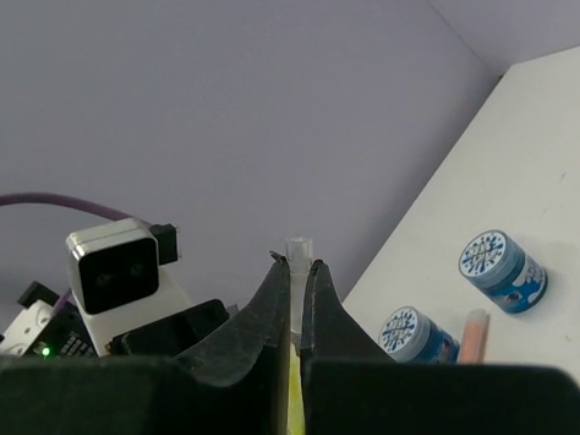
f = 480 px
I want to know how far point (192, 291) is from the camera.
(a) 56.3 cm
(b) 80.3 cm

(b) 80.3 cm

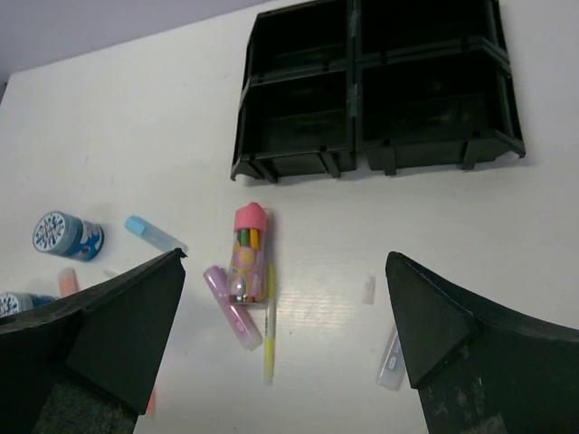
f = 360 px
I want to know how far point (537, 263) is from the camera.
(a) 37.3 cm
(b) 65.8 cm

(a) 37.3 cm

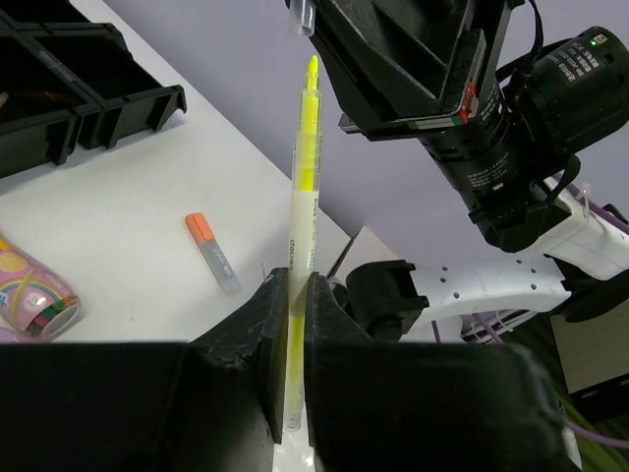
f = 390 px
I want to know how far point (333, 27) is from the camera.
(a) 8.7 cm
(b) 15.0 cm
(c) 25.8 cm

(b) 15.0 cm

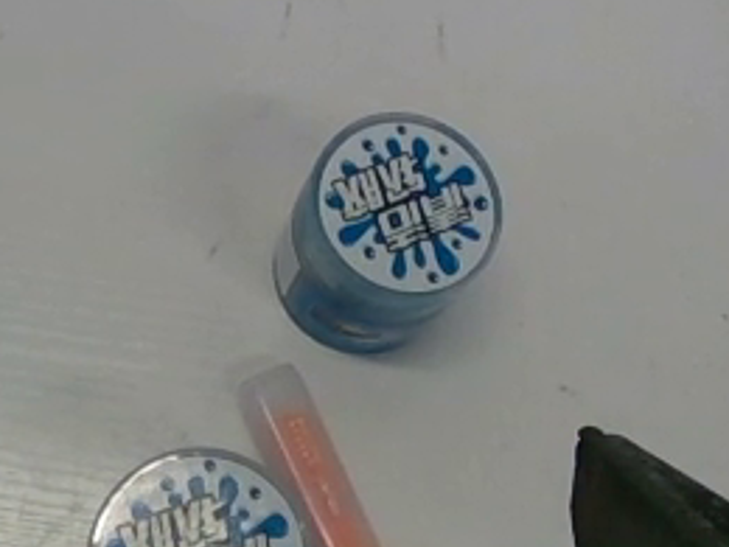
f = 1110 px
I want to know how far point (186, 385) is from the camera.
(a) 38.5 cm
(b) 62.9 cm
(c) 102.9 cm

(a) 38.5 cm

